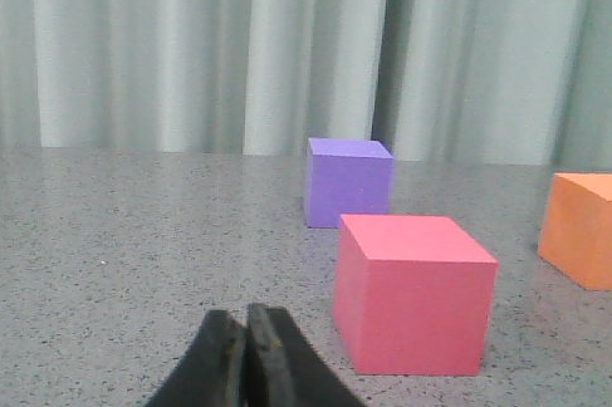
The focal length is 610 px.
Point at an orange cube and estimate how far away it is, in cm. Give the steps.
Pixel: (592, 227)
Edge pixels: (591, 173), (591, 288)
Apparent size = 288 - 173 = 115 px
Actual size ≈ 8.0 cm
Distance from the camera = focal length × actual size / apparent size = 610 × 8.0 / 115 = 42.4 cm
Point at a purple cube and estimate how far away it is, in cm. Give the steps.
Pixel: (349, 171)
Edge pixels: (306, 182), (389, 185)
Apparent size = √((389 - 306)² + (185 - 182)²) = 83 px
Actual size ≈ 6.4 cm
Distance from the camera = focal length × actual size / apparent size = 610 × 6.4 / 83 = 47.0 cm
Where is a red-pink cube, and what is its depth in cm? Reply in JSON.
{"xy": [414, 278], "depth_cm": 28.3}
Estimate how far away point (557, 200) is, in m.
0.433
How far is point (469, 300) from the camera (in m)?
0.288
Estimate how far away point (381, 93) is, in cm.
72.8
